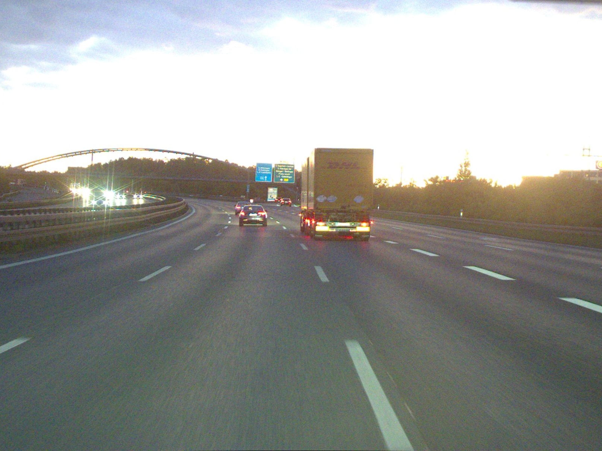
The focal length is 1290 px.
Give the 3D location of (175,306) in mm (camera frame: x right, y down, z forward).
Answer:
(-1887, 1215, 19316)

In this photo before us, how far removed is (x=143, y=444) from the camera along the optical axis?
8.28m

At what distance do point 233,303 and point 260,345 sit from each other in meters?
5.94

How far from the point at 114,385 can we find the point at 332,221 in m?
43.7

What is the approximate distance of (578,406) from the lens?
9984mm

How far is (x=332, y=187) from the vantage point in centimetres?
5427

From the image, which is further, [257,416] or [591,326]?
[591,326]

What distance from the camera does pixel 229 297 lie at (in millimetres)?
21297

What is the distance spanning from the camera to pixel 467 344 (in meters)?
14.3

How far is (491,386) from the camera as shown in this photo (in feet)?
36.1

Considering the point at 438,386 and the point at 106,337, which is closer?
the point at 438,386

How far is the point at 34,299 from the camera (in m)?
20.6

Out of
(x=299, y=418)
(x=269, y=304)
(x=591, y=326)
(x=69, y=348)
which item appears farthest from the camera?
(x=269, y=304)

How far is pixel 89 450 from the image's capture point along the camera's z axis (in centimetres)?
802

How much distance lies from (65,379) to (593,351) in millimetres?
5690

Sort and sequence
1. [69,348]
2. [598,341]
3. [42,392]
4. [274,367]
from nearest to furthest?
1. [42,392]
2. [274,367]
3. [69,348]
4. [598,341]

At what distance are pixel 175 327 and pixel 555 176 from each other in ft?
205

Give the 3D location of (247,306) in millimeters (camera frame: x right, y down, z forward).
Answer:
(-810, 1218, 19556)

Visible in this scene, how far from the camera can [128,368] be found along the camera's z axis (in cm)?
1209

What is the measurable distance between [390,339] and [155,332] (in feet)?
9.56

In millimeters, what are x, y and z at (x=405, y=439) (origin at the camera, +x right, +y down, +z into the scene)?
(688, 1399, 8492)

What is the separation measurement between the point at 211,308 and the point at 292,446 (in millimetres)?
11044

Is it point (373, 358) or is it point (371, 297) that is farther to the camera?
point (371, 297)
